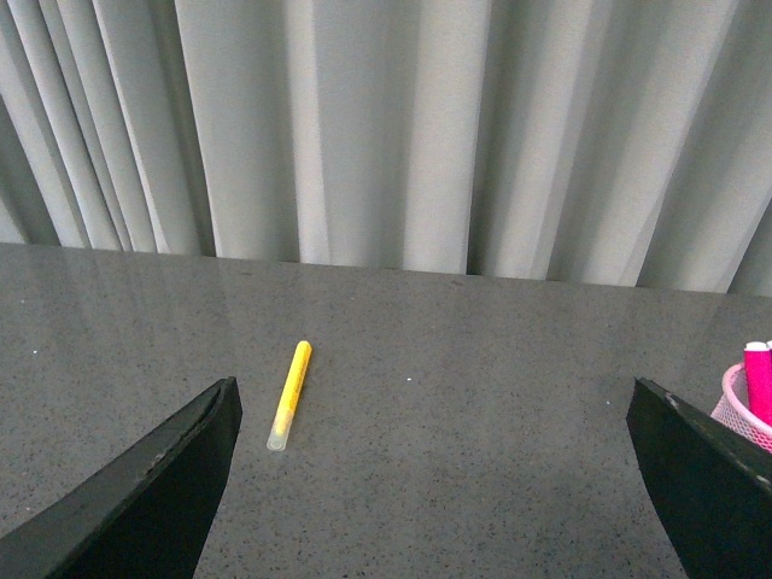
From the wrist camera, does the pink pen at 758,378 show up left or right of the gripper?
[A] left
[B] right
Answer: B
how far forward along the approach axis is the pink pen at 758,378 relative to the finger tips
[A] 0.118 meters
[B] 0.069 meters
[C] 0.343 meters
[D] 0.201 meters
Answer: D
